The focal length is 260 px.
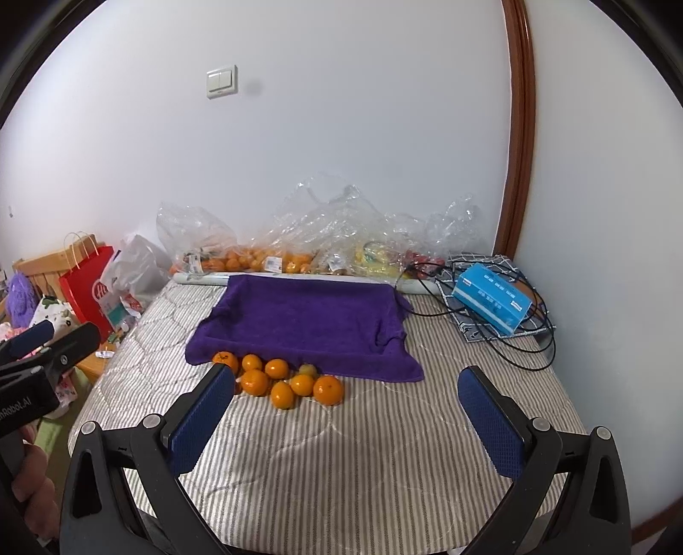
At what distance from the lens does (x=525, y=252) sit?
60.8 centimetres

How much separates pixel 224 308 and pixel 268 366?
17.0 cm

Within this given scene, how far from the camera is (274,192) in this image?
637 millimetres

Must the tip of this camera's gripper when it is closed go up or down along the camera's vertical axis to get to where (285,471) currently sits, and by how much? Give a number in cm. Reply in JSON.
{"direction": "down", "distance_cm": 18.6}

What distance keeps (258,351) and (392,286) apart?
301 millimetres

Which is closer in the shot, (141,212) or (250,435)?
(250,435)

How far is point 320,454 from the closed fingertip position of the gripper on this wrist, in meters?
0.23

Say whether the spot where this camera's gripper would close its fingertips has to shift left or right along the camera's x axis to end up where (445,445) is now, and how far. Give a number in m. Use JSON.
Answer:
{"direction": "right", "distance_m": 0.131}

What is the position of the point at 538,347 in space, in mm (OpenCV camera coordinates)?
(396, 118, 430)

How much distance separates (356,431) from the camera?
31.4cm

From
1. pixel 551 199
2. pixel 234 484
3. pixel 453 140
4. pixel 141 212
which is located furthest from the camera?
pixel 141 212

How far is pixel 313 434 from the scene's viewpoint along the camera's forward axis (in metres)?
0.31

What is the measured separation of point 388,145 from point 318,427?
61.8 cm

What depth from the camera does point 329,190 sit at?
0.64 metres

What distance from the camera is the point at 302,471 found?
265 millimetres

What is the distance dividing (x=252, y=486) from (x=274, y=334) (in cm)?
27.5

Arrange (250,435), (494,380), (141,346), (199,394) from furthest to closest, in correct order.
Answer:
1. (141,346)
2. (494,380)
3. (250,435)
4. (199,394)

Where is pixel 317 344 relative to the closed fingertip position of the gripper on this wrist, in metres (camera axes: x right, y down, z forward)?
(-0.052, 0.057, 0.316)

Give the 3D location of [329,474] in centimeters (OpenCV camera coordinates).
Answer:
(-2.1, 22.5, 26.4)

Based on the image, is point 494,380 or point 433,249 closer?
point 494,380

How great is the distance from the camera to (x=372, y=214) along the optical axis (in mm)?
621

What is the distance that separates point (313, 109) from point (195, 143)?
336mm

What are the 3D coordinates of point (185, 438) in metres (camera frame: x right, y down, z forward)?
(-0.053, 0.048, 0.064)

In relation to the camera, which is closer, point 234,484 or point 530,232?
point 234,484

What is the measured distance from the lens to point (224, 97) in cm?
48.7

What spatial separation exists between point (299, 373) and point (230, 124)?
61.6cm

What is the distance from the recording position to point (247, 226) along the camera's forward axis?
68.5cm
